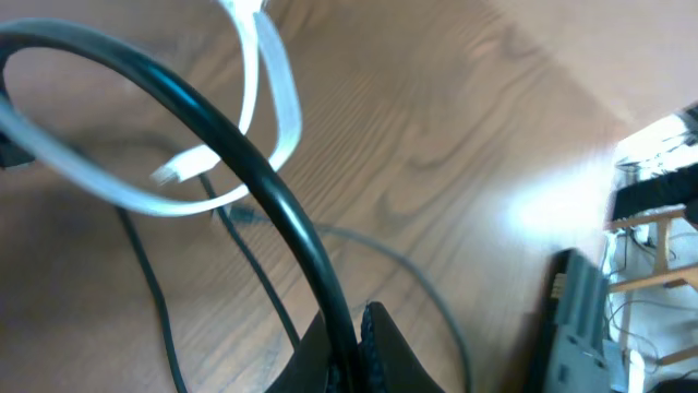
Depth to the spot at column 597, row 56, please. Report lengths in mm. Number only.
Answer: 561
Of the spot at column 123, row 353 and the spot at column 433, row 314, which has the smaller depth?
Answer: spot at column 123, row 353
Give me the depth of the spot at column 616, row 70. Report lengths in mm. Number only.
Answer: 560
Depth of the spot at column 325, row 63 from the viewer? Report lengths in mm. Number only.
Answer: 387
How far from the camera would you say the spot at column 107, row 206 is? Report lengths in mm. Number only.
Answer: 247
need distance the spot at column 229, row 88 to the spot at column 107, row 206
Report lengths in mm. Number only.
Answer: 145
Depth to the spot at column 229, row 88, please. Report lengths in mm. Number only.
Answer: 326
